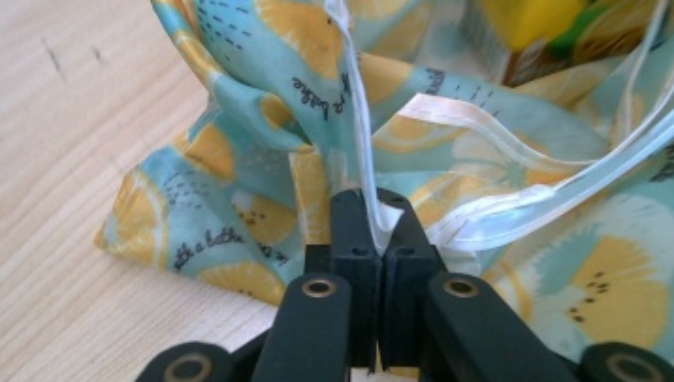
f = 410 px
Give me the range from the camera to pixel 319,279.
7.4 cm

Check: pixel 518,68 nearer than 30 cm to camera? (yes/no)
Yes

which is deeper pixel 450,318 or the white drawstring at 584,162
The white drawstring at 584,162

Depth-wise, which is further back, pixel 383,254 or pixel 533,127?
Pixel 533,127

From the camera's viewpoint, is pixel 168,76 closer in than pixel 23,364? (yes/no)
No

Determine the distance from the white drawstring at 584,162 to pixel 383,254.
7.7 cm

Next, the distance between pixel 319,279 and pixel 168,76.
16.1 cm

